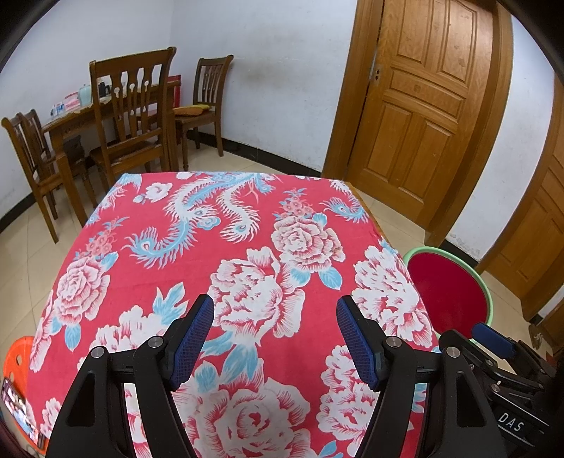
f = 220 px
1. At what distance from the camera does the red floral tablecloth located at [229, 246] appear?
The camera is 30.2 cm from the red floral tablecloth located at [229, 246].
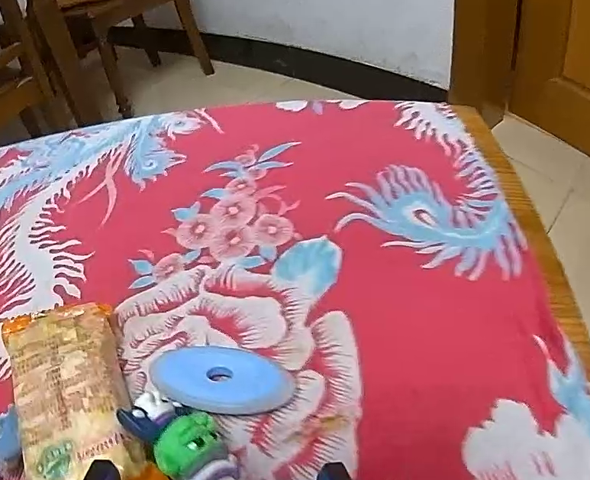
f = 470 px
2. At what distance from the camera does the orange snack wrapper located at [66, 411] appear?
The camera is 13.5 cm from the orange snack wrapper located at [66, 411].
